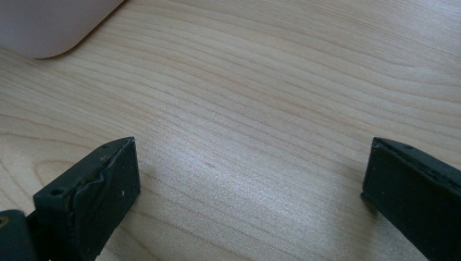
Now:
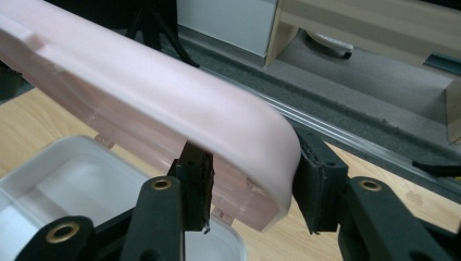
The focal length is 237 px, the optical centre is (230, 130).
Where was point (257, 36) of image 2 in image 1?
out of view
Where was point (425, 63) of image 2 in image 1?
out of view
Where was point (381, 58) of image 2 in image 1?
out of view
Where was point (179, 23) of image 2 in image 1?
out of view
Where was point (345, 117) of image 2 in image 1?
out of view
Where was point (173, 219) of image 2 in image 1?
on the gripper
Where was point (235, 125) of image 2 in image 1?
moved
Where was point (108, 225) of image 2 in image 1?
on the gripper
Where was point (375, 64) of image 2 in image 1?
out of view
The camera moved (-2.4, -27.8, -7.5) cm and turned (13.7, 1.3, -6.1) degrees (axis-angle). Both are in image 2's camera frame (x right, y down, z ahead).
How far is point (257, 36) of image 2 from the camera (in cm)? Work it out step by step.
Same point in image 1: out of view, so can't triangulate
Depth by eye: about 146.6 cm
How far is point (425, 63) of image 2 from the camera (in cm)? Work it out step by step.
Same point in image 1: out of view, so can't triangulate
Depth by eye: about 115.4 cm
